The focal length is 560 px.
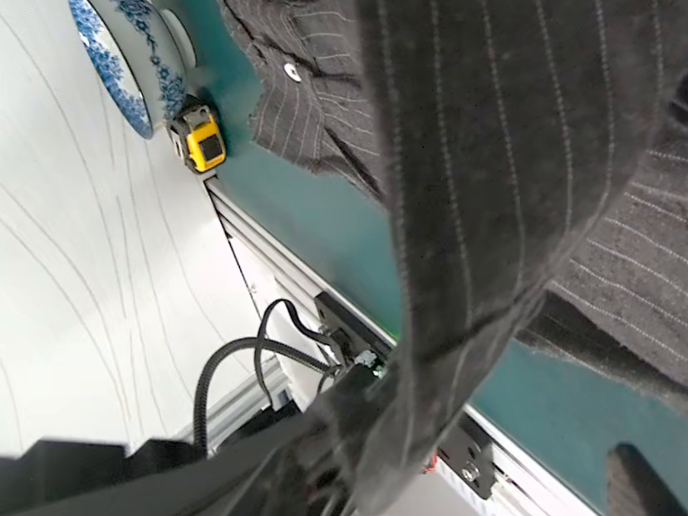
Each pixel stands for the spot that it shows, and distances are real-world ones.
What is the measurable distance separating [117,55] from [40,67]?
10.9 cm

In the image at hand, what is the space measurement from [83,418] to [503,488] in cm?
47.8

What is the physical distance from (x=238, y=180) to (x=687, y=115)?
471 millimetres

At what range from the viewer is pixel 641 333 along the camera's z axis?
20.4cm

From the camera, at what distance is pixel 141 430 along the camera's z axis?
741 millimetres

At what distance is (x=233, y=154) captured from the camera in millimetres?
529

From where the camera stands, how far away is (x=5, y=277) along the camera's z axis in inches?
22.93

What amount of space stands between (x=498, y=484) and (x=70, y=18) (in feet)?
1.63

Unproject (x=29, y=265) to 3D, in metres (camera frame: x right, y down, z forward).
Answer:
(-0.285, 0.000, 0.589)

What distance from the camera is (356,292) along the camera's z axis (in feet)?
1.47

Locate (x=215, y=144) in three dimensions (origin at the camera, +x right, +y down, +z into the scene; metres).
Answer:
(-0.108, -0.096, 0.509)

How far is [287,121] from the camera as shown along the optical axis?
34.7 centimetres

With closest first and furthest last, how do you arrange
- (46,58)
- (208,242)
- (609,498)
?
(609,498)
(46,58)
(208,242)

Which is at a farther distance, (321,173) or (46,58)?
(46,58)

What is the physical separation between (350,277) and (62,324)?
1.123 feet

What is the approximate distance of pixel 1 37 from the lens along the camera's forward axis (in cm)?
49.0

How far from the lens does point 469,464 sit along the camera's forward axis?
399 millimetres

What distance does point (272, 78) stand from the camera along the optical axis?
34.4 centimetres

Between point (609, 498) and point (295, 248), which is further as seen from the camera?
point (295, 248)

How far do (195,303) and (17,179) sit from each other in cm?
22.8

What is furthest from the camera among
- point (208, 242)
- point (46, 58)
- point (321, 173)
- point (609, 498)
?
point (208, 242)

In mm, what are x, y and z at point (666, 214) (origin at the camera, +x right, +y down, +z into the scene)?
(105, -12, 167)
